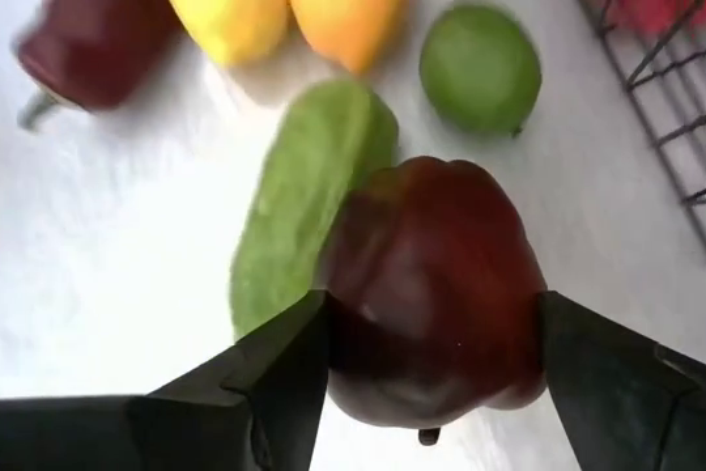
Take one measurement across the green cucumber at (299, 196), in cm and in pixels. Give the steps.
Physical size ≈ 9.7 cm
Edge pixels: (229, 302), (371, 90)
Size in the image = √((371 − 229)² + (302 − 90)²) = 255 px
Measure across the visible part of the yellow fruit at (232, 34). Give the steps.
Physical size ≈ 3.8 cm
Edge pixels: (190, 34), (285, 34)
Size in the image = 285 − 190 = 95 px
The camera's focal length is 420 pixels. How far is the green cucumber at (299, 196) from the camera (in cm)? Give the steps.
Depth = focal length × physical size ÷ size in the image = 420 × 9.7 ÷ 255 = 16.0 cm
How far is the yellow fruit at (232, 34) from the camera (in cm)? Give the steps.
Depth = focal length × physical size ÷ size in the image = 420 × 3.8 ÷ 95 = 16.8 cm
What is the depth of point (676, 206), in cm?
19.1
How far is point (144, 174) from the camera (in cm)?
20.3
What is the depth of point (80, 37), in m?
0.17
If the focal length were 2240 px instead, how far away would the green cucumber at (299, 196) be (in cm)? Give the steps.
Depth = focal length × physical size ÷ size in the image = 2240 × 9.7 ÷ 255 = 85.2 cm
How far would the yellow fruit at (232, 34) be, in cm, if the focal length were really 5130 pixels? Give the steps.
Depth = focal length × physical size ÷ size in the image = 5130 × 3.8 ÷ 95 = 205.2 cm
